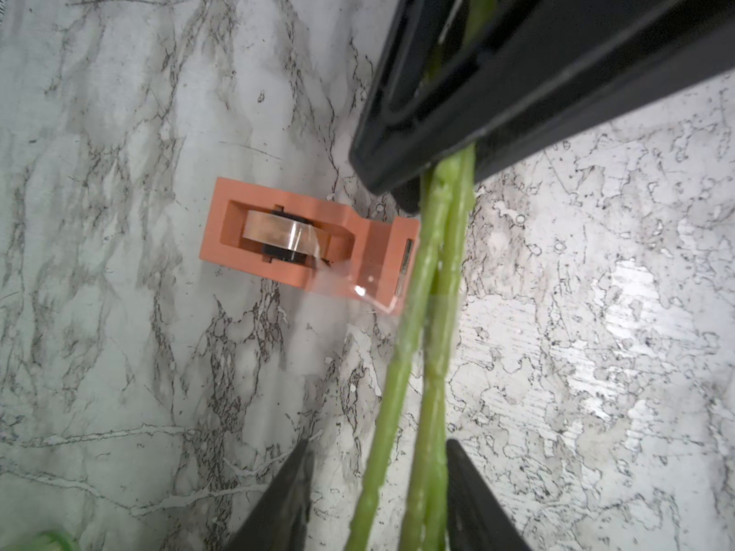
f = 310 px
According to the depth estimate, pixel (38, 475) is 9.5 inches from the camera.
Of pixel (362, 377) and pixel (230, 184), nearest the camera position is pixel (230, 184).
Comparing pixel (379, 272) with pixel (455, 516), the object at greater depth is pixel (379, 272).
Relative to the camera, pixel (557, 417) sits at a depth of 6.8 inches.
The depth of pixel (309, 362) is 8.1 inches.
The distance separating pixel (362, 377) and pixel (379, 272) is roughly 3.1 inches.
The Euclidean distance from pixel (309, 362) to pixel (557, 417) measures 6.0 inches.
